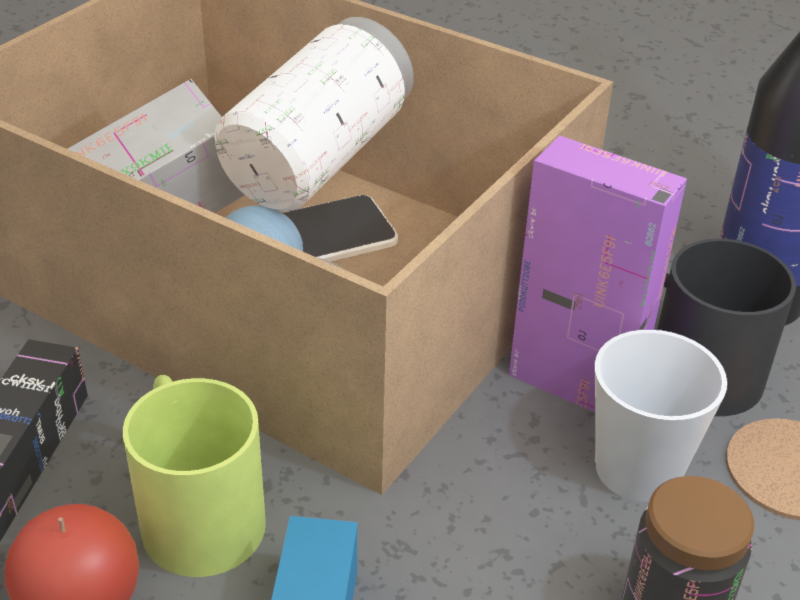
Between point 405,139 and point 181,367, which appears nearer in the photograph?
point 181,367

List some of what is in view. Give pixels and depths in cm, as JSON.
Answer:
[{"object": "cup", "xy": [656, 388], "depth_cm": 78.6}]

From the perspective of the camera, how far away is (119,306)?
2.708 feet

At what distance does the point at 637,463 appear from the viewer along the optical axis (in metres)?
0.74

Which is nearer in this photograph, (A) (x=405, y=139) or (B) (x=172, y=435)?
(B) (x=172, y=435)

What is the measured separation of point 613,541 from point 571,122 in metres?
0.29

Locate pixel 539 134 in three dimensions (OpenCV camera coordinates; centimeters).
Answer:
(10.9, -12.9, 91.1)

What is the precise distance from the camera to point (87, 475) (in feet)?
2.55

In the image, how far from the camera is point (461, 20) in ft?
4.26

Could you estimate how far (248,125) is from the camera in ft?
2.59

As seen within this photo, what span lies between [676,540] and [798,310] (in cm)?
35.2

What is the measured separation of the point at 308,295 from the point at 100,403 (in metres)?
0.22

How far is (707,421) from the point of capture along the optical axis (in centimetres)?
72.2

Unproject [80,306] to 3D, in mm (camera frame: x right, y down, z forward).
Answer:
(-234, 5, 856)

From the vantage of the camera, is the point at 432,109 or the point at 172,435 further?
the point at 432,109

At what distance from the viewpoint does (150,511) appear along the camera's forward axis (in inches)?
27.07

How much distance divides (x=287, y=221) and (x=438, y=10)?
1.843 feet

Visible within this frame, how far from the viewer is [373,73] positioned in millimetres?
840
